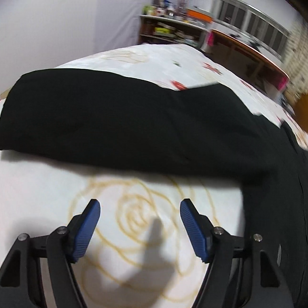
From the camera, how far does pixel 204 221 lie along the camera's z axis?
81 millimetres

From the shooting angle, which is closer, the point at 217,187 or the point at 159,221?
the point at 159,221

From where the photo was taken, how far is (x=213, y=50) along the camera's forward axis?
1307 mm

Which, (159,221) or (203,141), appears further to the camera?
(203,141)

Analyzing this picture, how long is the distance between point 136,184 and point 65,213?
0.08 metres

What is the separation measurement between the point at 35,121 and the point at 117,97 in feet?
0.30

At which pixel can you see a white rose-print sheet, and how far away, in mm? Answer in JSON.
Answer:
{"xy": [35, 201], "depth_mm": 98}

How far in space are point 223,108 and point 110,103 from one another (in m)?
0.16

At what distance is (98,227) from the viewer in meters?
0.11

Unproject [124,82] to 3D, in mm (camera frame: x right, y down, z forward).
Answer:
(-37, -96, 175)

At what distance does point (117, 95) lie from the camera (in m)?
0.15

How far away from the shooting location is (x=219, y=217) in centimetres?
15.1

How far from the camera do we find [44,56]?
0.56 metres

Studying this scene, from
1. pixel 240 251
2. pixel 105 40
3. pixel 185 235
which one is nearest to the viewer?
pixel 240 251

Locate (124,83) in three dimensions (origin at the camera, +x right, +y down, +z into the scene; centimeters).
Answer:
(-3.7, -9.5, 17.5)

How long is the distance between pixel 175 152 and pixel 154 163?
0.083 feet

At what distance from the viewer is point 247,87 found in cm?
70.4

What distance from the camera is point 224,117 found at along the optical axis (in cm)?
19.1
